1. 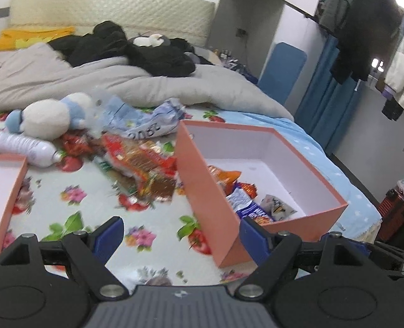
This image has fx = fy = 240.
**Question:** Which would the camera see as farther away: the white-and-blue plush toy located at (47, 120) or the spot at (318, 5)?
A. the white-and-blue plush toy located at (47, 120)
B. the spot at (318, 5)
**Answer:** B.

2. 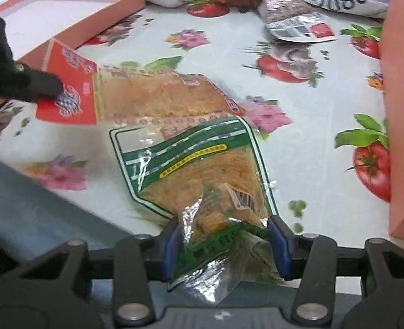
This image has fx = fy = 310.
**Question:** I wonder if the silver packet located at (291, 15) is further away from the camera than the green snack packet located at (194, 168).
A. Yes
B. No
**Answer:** A.

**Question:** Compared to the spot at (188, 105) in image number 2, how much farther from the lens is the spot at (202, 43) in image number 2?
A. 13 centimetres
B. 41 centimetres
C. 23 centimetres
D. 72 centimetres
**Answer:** A.

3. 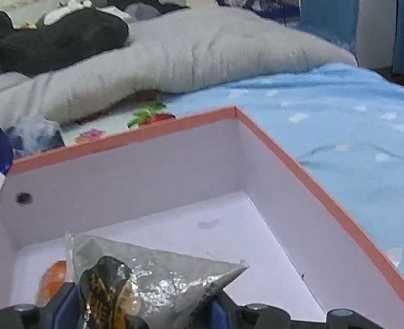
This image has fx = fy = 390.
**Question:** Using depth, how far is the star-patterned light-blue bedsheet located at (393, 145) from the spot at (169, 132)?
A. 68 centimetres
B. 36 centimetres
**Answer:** B.

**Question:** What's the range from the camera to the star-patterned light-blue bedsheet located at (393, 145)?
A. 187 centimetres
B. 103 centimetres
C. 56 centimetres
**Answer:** C.

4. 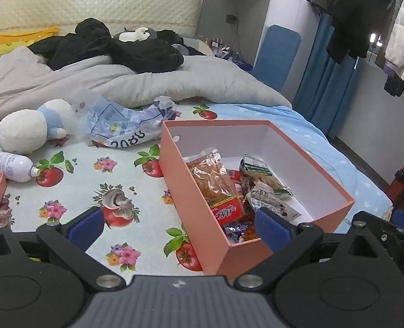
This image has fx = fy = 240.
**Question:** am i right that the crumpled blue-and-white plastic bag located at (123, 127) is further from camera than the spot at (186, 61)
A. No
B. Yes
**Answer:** A.

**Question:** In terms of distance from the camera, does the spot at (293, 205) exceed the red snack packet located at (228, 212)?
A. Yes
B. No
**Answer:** A.

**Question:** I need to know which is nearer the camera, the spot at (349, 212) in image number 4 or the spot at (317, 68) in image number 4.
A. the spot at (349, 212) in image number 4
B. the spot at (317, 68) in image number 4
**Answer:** A.

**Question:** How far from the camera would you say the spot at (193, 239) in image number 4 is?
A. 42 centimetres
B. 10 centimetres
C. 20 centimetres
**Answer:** A.

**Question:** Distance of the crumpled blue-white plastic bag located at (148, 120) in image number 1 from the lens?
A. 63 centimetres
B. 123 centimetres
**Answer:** A.

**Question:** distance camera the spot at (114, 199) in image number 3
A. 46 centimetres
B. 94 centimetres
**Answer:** A.

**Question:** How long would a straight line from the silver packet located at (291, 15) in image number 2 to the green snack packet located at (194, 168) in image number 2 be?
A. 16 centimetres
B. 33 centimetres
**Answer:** B.

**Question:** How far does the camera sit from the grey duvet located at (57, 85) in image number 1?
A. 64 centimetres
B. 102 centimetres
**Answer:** A.

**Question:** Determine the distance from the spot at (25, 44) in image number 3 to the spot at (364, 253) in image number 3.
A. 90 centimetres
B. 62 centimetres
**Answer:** A.

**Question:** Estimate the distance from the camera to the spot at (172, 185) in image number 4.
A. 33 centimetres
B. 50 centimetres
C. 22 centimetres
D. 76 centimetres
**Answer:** B.

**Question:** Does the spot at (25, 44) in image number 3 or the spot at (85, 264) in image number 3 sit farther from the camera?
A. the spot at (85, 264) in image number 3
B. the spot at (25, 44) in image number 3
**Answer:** B.

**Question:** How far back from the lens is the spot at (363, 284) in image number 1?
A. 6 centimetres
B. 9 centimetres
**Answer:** A.

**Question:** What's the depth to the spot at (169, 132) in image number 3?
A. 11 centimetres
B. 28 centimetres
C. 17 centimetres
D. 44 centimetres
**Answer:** D.

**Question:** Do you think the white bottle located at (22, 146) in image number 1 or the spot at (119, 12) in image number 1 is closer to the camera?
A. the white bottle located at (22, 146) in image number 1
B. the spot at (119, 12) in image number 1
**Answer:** A.

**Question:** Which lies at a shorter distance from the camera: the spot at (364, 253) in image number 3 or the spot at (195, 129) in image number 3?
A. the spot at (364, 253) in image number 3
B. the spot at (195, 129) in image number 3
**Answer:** A.

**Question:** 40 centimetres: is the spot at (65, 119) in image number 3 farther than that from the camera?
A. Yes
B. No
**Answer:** A.

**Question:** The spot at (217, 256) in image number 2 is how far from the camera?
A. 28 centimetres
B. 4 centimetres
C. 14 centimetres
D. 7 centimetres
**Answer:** C.

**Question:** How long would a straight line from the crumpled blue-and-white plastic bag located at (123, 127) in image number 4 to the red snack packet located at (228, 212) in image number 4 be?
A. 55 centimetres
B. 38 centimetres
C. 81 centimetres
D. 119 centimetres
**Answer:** B.

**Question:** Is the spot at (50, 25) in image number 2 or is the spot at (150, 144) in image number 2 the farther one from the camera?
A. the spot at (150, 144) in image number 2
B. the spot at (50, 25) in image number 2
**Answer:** B.

